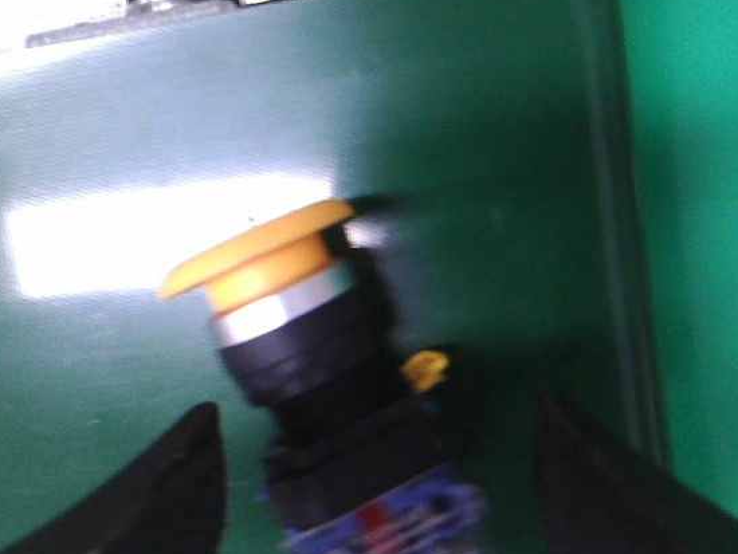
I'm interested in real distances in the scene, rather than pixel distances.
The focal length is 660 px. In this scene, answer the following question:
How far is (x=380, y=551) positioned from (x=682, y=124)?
15.8cm

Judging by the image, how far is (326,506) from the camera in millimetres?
126

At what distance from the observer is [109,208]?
0.153m

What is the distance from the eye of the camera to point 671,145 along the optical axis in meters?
0.205

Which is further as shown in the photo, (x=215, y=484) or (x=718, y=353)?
(x=718, y=353)

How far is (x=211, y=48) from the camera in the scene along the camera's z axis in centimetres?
14.8

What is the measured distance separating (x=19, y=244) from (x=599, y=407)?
5.46 inches

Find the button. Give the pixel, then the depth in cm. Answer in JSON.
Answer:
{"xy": [310, 404], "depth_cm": 13.0}

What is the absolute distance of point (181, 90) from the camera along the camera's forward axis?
0.489 ft

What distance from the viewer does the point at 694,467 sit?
0.700ft

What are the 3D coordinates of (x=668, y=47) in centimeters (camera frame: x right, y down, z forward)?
(9.2, -7.1, 20.3)

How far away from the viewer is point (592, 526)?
9.1 cm

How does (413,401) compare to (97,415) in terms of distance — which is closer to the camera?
(413,401)

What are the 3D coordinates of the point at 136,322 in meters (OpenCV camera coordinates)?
(-0.054, 0.011, 0.155)

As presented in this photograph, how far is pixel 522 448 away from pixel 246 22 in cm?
11.5

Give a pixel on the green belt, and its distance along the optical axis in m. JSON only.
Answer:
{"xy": [485, 136], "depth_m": 0.146}

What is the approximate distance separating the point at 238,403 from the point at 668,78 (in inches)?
6.32

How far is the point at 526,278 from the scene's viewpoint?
5.85 inches

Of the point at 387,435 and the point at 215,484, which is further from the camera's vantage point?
the point at 387,435
